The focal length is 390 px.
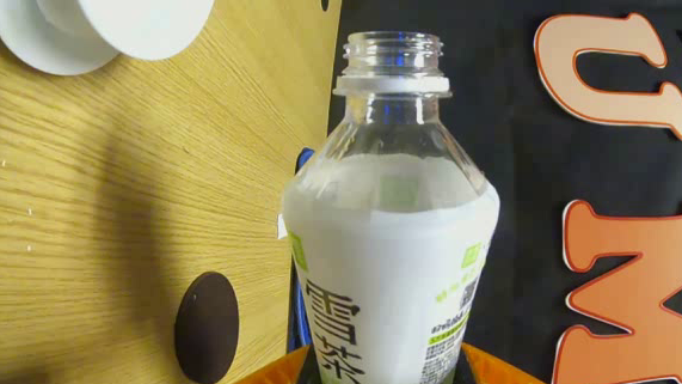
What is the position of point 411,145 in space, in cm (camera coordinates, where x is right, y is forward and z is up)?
(1.5, 8.2, 1.1)

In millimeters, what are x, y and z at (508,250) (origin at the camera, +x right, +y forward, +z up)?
(233, 503, -95)

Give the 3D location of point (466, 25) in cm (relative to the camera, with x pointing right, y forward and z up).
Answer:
(21.5, 59.9, 33.4)

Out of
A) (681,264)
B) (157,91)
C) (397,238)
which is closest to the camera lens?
(397,238)

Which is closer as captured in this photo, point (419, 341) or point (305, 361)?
point (419, 341)

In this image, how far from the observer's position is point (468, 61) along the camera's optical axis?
1.913ft

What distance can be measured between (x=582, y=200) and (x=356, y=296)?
1.761 ft

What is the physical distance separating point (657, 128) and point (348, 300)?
67.9cm

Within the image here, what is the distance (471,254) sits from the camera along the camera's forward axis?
7.8 centimetres

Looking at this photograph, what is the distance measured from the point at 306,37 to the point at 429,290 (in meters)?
0.51

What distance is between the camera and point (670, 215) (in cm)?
44.3

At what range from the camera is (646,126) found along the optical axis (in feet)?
1.60

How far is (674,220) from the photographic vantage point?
0.44 metres

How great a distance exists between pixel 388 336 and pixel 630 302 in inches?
21.75

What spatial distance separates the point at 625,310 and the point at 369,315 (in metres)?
0.56

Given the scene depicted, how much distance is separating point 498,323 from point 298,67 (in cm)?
48.1

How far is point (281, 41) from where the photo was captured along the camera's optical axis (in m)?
0.42

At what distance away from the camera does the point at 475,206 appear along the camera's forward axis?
0.250ft

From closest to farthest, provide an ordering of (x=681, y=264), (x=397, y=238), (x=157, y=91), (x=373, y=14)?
(x=397, y=238) < (x=157, y=91) < (x=681, y=264) < (x=373, y=14)

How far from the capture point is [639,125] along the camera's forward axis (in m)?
0.49

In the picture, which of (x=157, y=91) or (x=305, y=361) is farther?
(x=157, y=91)

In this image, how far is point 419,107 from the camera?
0.08m

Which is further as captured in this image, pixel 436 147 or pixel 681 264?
pixel 681 264
